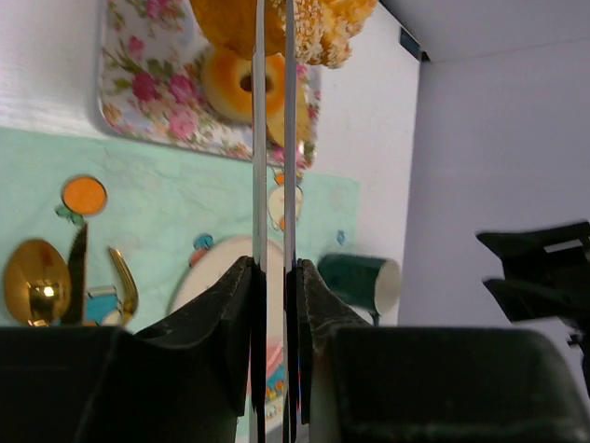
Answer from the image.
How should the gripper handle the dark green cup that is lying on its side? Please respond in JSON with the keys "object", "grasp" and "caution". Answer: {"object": "dark green cup", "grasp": "close the fingers gently around the outside of the body", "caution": "it is lying on its side and may roll, so approach slowly"}
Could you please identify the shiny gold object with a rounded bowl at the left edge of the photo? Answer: A gold spoon or ladle.
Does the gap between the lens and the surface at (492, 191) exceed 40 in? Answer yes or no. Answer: No.
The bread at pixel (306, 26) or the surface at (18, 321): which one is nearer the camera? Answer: bread at pixel (306, 26)
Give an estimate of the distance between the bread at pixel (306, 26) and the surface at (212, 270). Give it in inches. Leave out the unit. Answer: 11.0
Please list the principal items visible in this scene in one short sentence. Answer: The scene contains a floral tray with bread-like items, a green cup, a pale plate, gold utensils, a light green patterned mat and the gripper's dark fingers.
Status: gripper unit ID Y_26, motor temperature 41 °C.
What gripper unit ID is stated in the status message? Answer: Y_26
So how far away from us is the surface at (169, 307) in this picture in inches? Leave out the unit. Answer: 14.7
